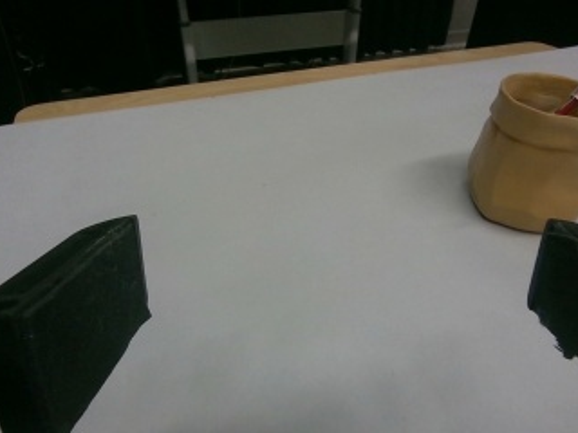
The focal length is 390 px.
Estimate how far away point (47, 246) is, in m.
0.243
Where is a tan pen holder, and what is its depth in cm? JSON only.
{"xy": [540, 148], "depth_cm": 22.4}
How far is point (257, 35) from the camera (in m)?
1.699
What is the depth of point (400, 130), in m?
0.367
